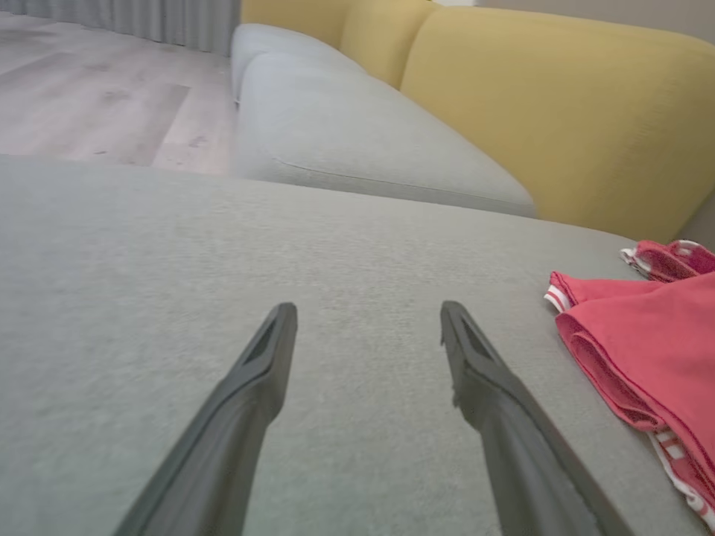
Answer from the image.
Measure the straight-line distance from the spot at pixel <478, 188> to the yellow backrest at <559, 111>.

about 0.298 m

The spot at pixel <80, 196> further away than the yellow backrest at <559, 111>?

no

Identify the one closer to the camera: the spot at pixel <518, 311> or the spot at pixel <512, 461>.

the spot at pixel <512, 461>

